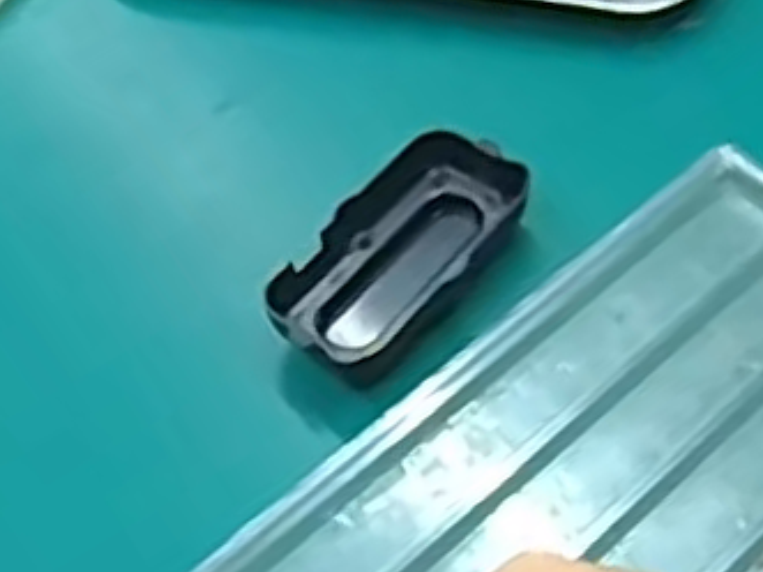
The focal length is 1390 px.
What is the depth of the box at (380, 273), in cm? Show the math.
Edge pixels: (496, 150), (306, 354)
Actual span ≈ 10.5 cm
Apparent span = sqrt((496 - 306)^2 + (354 - 150)^2) = 279 px
Depth = focal length * actual span / apparent span = 1390 * 10.5 / 279 = 52.3 cm
